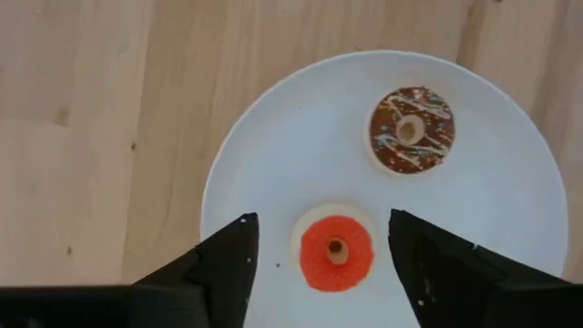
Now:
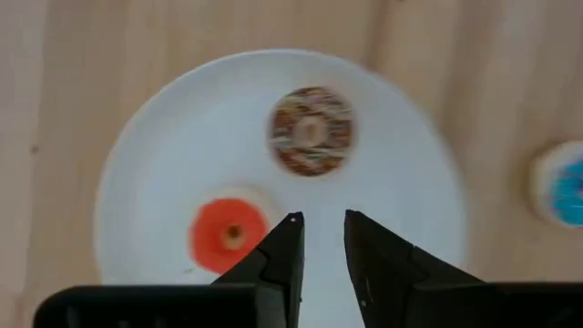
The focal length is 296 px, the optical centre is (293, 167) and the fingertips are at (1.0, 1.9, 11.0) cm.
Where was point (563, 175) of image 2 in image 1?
out of view
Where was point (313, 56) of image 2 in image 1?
[419, 57]
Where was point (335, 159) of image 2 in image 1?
[438, 156]
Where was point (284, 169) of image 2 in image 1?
[381, 168]
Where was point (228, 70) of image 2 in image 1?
[330, 71]
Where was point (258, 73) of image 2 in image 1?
[362, 73]
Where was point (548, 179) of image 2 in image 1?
out of view
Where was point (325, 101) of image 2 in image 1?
[427, 100]
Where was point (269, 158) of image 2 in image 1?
[368, 157]
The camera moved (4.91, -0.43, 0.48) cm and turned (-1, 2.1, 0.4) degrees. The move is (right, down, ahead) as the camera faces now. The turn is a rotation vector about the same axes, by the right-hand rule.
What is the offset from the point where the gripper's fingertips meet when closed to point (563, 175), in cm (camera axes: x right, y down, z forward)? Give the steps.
In image 1: out of view, so can't triangulate
Depth ≈ 16.1 cm
Right of the camera ≈ 14.9 cm
Down from the camera ≈ 0.5 cm
Offset = (right, down, depth) − fingertips = (14.9, 0.5, 16.1) − (1.0, 1.9, 11.0) = (13.9, -1.4, 5.1) cm
Would the fingertips close on that exact spot? no
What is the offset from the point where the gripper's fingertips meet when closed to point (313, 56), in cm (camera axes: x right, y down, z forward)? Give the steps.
In image 1: (419, 57)
Lens distortion: small
Without the rotation = (419, 57) rotated by (1, -2.1, -0.4) degrees = (406, 52)
Parallax in x = 406 − 313 = 93 px
Pixels from centre = 406 − 293 = 113 px
Depth = (focal length × move right − pixels from centre × move ahead) ÷ parallax = (296 × 4.91 − 113 × 0.48) ÷ 93 = (1453.36 − 54.24) ÷ 93 = 1399.12 ÷ 93 = 15.0 cm
Right of the camera = (x − centre x) × depth ÷ focal length = (313 − 293) × 15.0 ÷ 296 = 1.0 cm
Down from the camera = (y − centre y) × depth ÷ focal length = (56 − 167) × 15.0 ÷ 296 = -5.6 cm
Offset = (right, down, depth) − fingertips = (1.0, -5.6, 15.0) − (1.0, 1.9, 11.0) = (0.0, -7.5, 4.0) cm
Would the fingertips close on that exact spot? no
